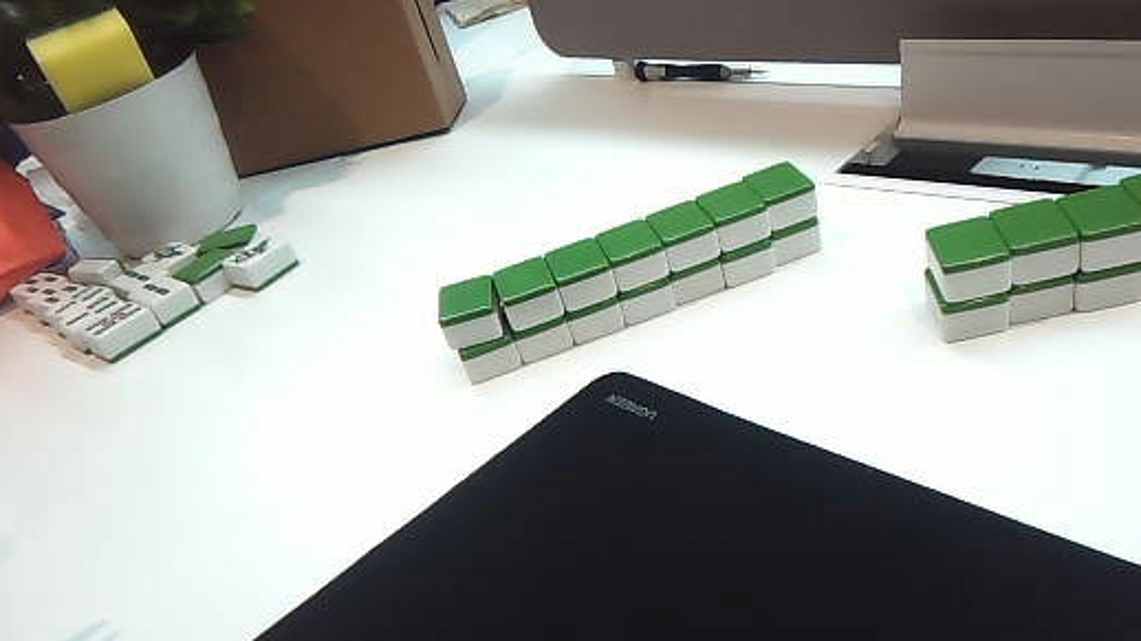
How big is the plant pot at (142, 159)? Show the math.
Physical span: about 12.7 cm
Edges: (74, 196), (221, 137)
Span in pixels = sqrt((221 - 74)^2 + (196 - 137)^2) = 158 px
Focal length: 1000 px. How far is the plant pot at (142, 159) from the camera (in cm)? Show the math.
Depth = focal length * physical span / span in pixels = 1000 * 12.7 / 158 = 80.4 cm
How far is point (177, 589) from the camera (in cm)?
50.8
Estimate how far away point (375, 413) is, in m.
0.594
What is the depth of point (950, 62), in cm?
69.2
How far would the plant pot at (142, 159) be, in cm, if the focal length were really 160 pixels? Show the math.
Depth = focal length * physical span / span in pixels = 160 * 12.7 / 158 = 12.9 cm
